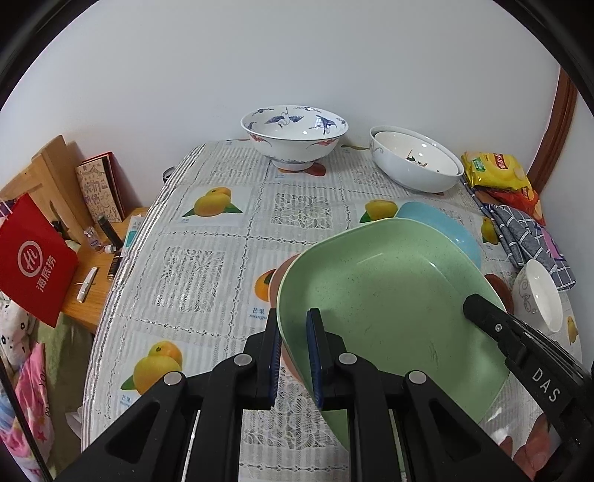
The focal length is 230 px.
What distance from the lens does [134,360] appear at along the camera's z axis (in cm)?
17.2

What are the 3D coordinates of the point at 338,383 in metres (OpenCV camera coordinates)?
(0.016, 0.044, 0.071)

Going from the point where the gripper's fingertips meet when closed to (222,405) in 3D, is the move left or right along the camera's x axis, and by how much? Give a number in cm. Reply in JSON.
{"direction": "left", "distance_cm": 2.1}

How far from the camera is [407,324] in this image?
0.135m

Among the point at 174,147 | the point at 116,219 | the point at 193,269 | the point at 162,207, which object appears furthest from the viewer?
the point at 116,219

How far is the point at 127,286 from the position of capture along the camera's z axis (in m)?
0.221

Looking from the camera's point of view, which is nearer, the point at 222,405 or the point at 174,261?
the point at 222,405

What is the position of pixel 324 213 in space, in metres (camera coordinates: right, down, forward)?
(0.042, -0.060, 0.301)

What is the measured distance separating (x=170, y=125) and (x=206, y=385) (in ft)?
1.798

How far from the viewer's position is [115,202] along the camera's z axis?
19.45 inches

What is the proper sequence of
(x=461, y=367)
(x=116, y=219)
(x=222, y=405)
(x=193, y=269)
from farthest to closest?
(x=116, y=219) → (x=193, y=269) → (x=461, y=367) → (x=222, y=405)

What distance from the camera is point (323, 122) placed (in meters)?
0.375

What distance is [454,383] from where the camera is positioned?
105 millimetres

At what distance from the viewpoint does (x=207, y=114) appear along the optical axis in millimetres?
396

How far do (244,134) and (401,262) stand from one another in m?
0.431

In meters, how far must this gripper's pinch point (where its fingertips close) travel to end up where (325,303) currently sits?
0.025

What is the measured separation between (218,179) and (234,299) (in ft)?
0.724

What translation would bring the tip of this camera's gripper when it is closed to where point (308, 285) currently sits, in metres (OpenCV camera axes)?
(0.010, -0.017, 0.014)

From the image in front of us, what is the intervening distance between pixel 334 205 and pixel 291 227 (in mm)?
75

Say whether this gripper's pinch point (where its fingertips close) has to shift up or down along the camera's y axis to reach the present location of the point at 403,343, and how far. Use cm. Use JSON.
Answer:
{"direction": "down", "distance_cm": 2.1}

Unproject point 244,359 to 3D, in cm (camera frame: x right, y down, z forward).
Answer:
(-1.8, 3.8, 7.7)

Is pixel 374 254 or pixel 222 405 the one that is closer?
pixel 222 405

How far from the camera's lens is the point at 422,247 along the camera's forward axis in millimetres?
158

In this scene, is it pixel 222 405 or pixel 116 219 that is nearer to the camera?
pixel 222 405

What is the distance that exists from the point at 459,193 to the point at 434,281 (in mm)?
370

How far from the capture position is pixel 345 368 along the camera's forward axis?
0.072 meters

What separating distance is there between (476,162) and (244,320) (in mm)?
554
